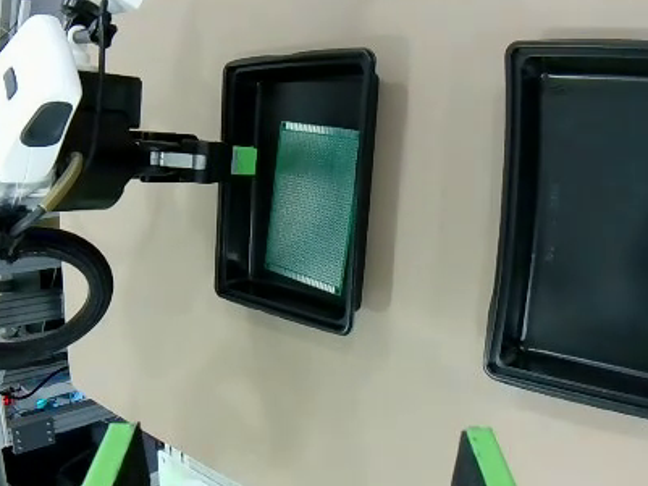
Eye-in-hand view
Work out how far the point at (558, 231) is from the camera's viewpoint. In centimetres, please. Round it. roughly 32 cm
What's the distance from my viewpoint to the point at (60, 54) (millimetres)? roughly 271 mm
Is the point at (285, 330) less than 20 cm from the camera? nope
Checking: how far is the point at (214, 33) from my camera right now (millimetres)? roughly 486 mm
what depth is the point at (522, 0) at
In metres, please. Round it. roughly 0.32 m
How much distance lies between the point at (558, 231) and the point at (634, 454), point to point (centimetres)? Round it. roughly 14 cm
